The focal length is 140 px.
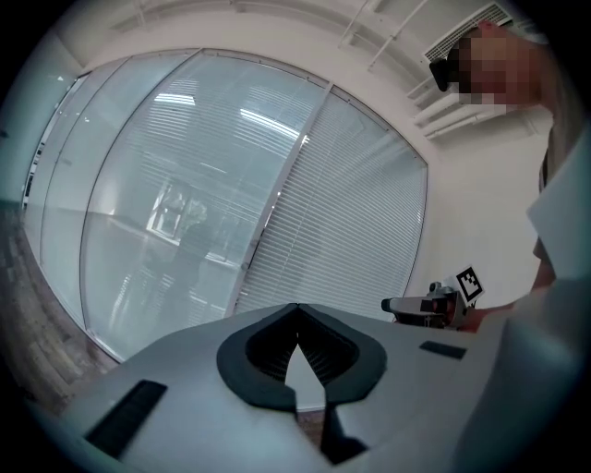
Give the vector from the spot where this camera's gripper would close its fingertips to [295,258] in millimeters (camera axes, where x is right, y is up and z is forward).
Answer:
(-10, -53, 566)

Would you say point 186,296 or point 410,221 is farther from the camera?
point 410,221

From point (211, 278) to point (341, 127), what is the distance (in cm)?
111.5

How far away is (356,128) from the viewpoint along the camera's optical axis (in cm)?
75.8

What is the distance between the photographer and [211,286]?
55.3 centimetres

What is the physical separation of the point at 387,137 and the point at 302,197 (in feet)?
2.965

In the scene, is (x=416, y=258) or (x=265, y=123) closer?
(x=265, y=123)

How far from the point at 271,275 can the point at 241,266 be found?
0.484ft

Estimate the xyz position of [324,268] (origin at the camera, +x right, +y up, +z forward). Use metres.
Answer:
(0.152, -0.167, 0.712)

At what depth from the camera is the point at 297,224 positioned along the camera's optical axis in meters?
0.680

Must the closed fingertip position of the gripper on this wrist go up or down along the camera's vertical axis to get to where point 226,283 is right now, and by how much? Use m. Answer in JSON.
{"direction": "down", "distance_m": 0.155}

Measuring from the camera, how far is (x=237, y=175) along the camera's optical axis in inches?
22.86

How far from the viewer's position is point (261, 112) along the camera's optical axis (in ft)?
1.960

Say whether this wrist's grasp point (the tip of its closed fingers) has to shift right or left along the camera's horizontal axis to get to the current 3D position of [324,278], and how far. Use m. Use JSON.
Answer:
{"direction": "right", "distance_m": 0.146}

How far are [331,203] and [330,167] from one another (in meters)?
0.207

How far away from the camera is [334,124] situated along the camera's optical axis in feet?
2.348

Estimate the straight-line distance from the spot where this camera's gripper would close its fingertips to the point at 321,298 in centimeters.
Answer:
67.6

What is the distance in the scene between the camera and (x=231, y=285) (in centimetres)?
57.2

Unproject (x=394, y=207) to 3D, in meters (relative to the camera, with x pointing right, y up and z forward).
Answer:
(0.683, 0.202, 0.832)

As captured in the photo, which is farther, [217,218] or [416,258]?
[416,258]

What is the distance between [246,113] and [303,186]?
51.7cm

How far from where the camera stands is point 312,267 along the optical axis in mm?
696

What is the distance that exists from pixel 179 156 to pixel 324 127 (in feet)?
2.646

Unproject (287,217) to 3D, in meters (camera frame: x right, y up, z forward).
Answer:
(-0.038, 0.092, 0.667)

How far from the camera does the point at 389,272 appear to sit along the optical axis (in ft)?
2.718
